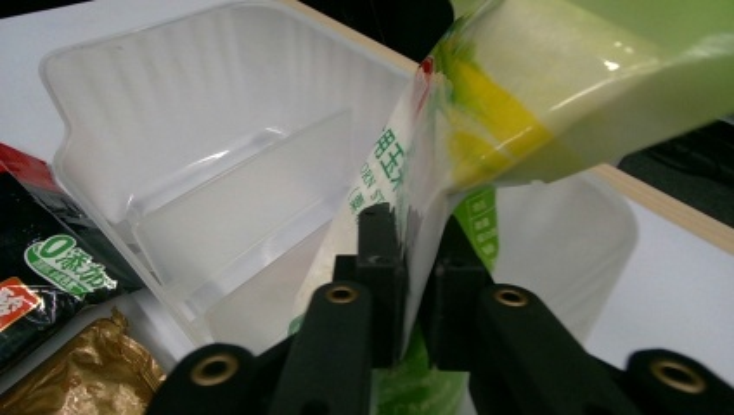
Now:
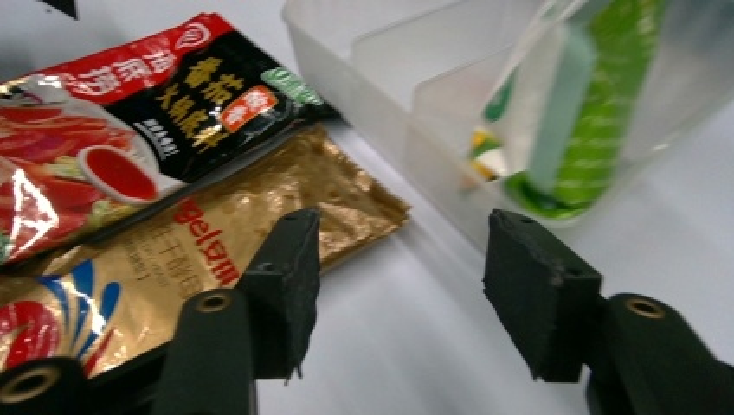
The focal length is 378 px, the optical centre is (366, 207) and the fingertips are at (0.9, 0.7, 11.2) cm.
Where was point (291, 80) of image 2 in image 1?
[71, 256]
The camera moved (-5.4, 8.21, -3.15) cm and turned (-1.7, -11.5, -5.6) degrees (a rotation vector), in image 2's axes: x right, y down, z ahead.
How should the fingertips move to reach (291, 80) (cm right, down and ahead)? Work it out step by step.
Match in image 1: (71, 256)
Lens distortion: small
Without the rotation = (71, 256) rotated by (1.7, 11.5, 5.6) degrees = (176, 217)
Shift in y = 217 − 80 = 137 px
Pixels from centre = 217 − 207 = 10 px
Depth = (focal length × move down − pixels from centre × move ahead) ÷ shift = (378 × 8.21 − 10 × (-3.15)) ÷ 137 = (3103.38 − (-31.5)) ÷ 137 = 3134.88 ÷ 137 = 22.9 cm
Right of the camera = (x − centre x) × depth ÷ focal length = (291 − 366) × 22.9 ÷ 378 = -4.5 cm
Down from the camera = (y − centre y) × depth ÷ focal length = (80 − 207) × 22.9 ÷ 378 = -7.7 cm
Offset = (right, down, depth) − fingertips = (-4.5, -7.7, 22.9) − (0.9, 0.7, 11.2) = (-5.4, -8.4, 11.7) cm
If I closed now, would that point be between the fingertips? no
